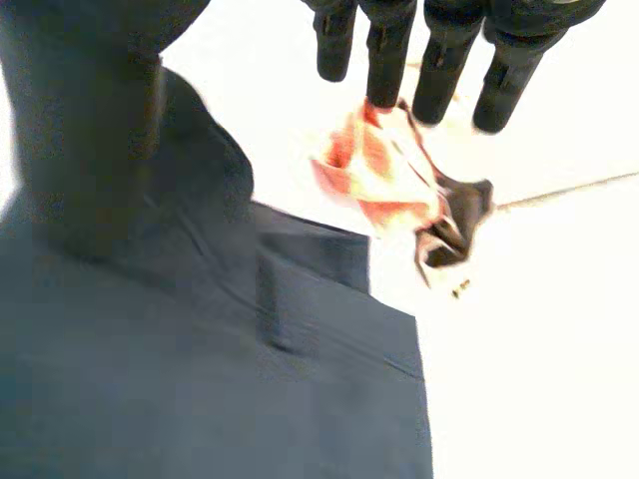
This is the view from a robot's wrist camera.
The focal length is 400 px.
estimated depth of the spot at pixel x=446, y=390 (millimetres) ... 597
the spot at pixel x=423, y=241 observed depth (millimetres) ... 562
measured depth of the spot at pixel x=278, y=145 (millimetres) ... 325
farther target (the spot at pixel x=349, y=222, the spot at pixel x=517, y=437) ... spot at pixel x=517, y=437
